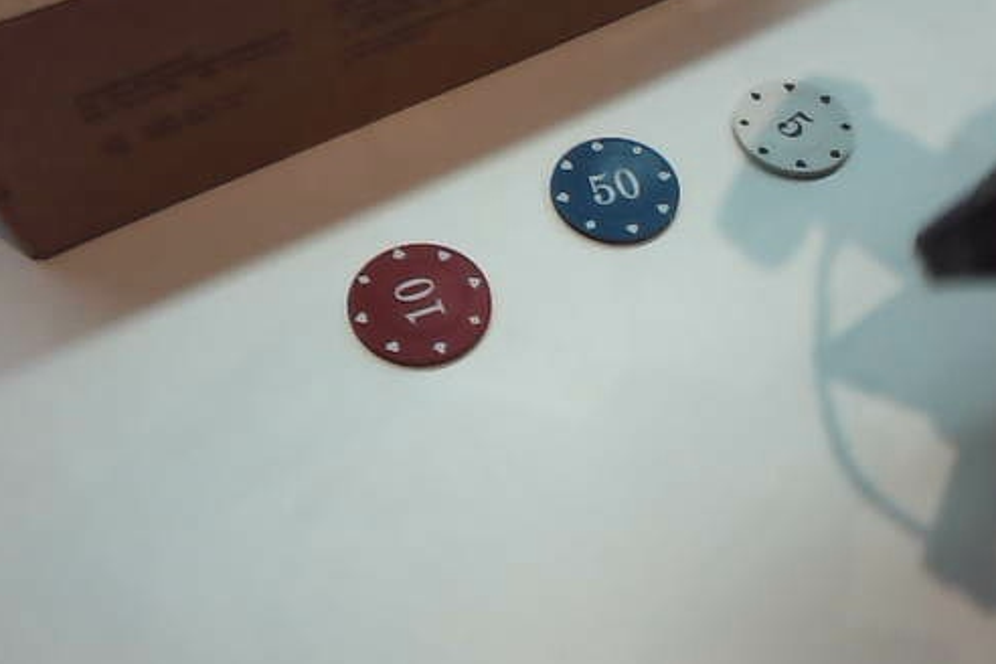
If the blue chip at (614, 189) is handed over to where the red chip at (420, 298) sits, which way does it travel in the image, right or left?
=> Left.
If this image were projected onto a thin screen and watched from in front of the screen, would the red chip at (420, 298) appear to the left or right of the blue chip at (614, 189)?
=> Left.
